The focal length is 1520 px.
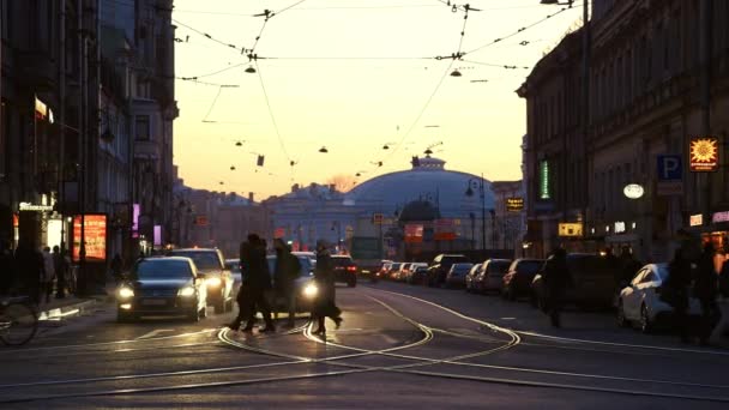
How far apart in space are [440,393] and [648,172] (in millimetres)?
40198

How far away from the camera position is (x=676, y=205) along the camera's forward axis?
48500mm

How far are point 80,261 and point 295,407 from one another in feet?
114

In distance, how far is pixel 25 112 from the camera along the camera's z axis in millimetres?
47750

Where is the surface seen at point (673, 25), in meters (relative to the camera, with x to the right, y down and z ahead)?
(10.10, -5.86, 49.59)

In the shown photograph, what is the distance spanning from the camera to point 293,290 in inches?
1186

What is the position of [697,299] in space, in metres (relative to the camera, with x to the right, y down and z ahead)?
(5.60, 1.58, 25.53)

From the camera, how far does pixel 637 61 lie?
2216 inches

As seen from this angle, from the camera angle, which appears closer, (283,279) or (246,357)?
(246,357)

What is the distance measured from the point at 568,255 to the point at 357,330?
13356mm

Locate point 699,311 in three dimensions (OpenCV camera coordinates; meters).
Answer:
(6.00, 1.90, 27.16)

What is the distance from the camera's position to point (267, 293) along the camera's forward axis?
29375 mm

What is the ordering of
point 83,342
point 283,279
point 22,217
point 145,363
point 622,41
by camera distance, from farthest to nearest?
point 622,41
point 22,217
point 283,279
point 83,342
point 145,363

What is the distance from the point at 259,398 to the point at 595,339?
40.6 ft

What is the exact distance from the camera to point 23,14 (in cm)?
4753

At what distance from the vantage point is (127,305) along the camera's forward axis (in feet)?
107

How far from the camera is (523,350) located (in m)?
22.8

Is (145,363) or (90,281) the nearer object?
(145,363)

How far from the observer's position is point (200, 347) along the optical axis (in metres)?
23.4

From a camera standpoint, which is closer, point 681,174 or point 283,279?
point 283,279

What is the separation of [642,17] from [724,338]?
2922cm

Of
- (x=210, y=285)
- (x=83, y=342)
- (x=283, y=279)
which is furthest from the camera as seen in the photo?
(x=210, y=285)

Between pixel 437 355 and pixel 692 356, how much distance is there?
372 cm
